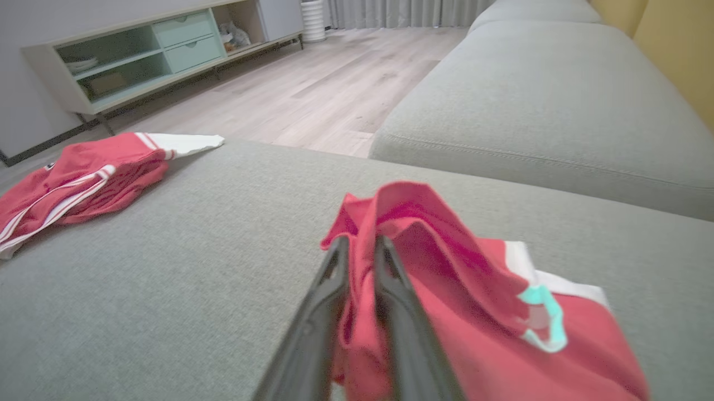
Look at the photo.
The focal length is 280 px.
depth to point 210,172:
14.9 inches
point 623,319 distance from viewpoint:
6.8 inches
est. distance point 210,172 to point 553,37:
39.5 inches
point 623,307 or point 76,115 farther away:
point 76,115
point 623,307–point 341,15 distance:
158.2 inches
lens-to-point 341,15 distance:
128.3 inches
